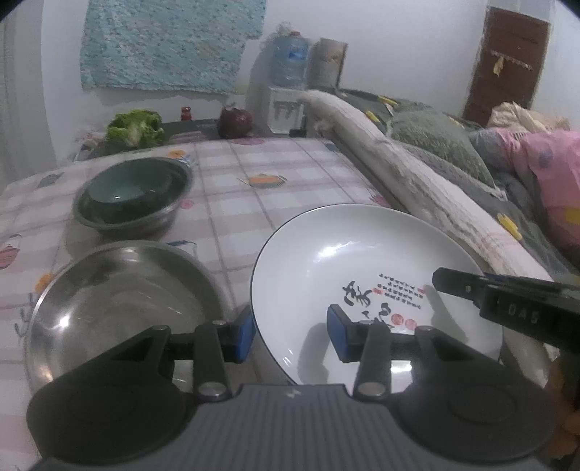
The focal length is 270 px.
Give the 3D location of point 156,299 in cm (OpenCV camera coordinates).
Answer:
(-13.4, 5.1, 24.0)

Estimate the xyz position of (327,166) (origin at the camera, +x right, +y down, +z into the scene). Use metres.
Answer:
(0.068, -0.156, 0.503)

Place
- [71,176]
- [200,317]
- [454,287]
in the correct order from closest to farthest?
[454,287] < [200,317] < [71,176]

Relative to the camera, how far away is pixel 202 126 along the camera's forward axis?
0.748m

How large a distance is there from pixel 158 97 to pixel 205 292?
2.044 meters

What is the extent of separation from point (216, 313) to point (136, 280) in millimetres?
101

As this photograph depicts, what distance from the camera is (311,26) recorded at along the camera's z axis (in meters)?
1.533

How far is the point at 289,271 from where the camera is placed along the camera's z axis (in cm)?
17.7

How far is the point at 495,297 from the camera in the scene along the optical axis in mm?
126

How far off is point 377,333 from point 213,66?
6.973 feet

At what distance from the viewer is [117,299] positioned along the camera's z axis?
0.223 metres

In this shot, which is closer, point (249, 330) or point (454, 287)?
point (249, 330)

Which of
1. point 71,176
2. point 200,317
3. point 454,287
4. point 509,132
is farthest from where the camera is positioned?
point 509,132

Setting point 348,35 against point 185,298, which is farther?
point 348,35

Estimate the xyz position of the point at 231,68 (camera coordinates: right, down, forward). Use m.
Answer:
(-0.455, -1.334, 1.657)

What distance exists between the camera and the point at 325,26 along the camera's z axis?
1546 mm

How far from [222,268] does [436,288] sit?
21.2cm

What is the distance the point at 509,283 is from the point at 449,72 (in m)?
3.024

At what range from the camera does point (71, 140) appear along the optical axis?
129.8cm

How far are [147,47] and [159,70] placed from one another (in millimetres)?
218

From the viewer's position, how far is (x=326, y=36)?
160.2cm

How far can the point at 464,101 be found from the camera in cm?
229.1
